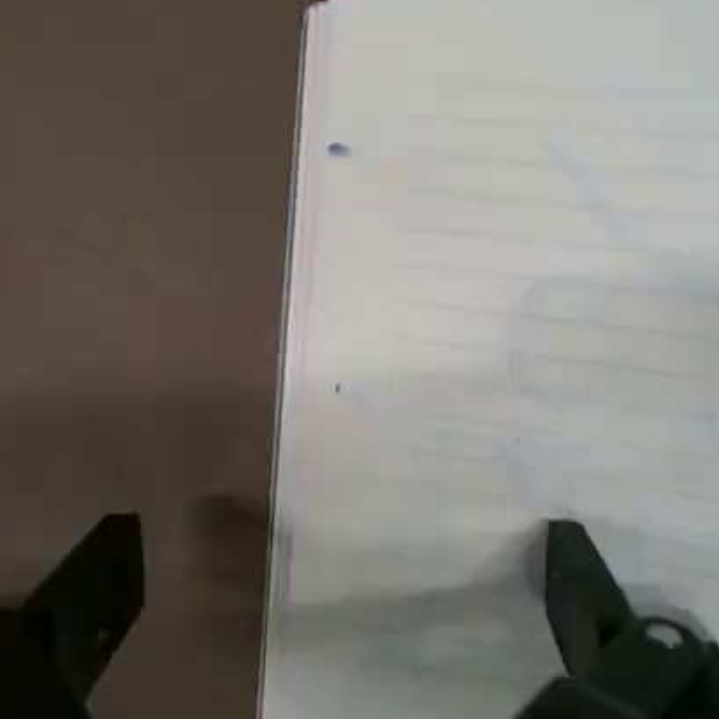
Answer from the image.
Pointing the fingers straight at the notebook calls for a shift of 57 millimetres right and 57 millimetres up.
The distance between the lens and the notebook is 142 millimetres.
